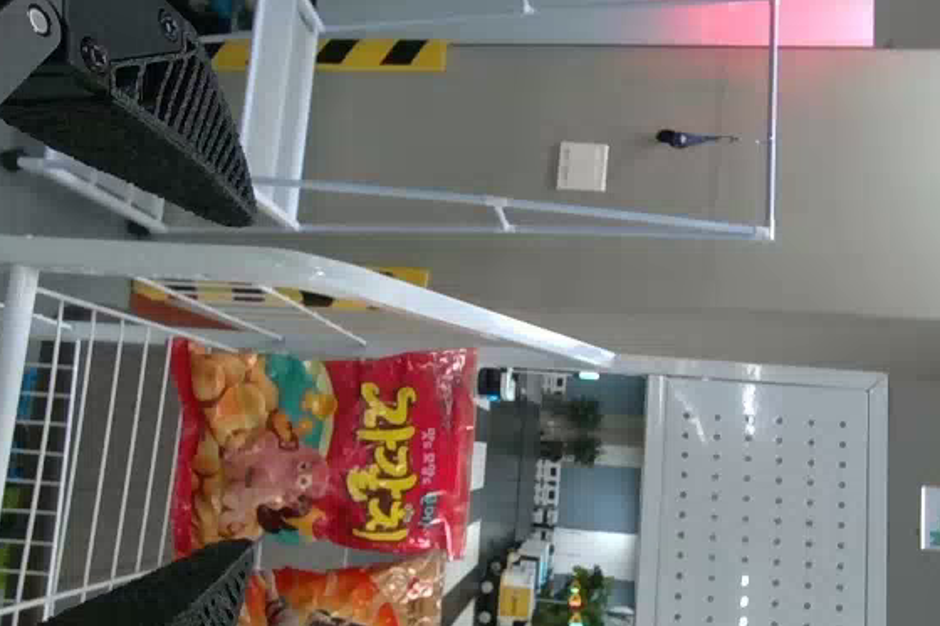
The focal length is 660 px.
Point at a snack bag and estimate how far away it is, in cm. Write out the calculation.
Position in the image: (348, 453)
Edge pixels: (180, 447), (471, 450)
Apparent size = √((471 − 180)² + (450 − 447)²) = 291 px
Actual size ≈ 21.9 cm
Distance = focal length × actual size / apparent size = 660 × 21.9 / 291 = 49.7 cm
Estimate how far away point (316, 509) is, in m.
0.489
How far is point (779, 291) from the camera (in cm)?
154.5
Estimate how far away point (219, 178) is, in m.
0.140
